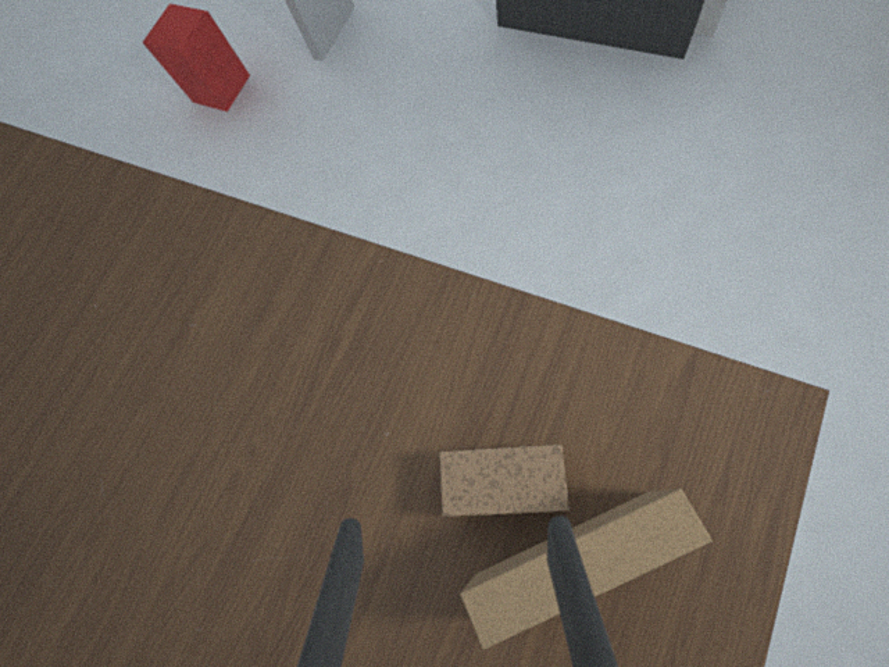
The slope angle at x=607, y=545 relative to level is 0 deg.
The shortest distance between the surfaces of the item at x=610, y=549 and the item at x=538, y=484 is 13 millimeters.
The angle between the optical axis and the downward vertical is 21 deg.
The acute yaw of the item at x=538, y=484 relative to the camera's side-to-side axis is 3 deg.
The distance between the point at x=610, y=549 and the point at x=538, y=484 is 74 millimeters.
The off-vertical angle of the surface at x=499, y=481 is 90 deg.
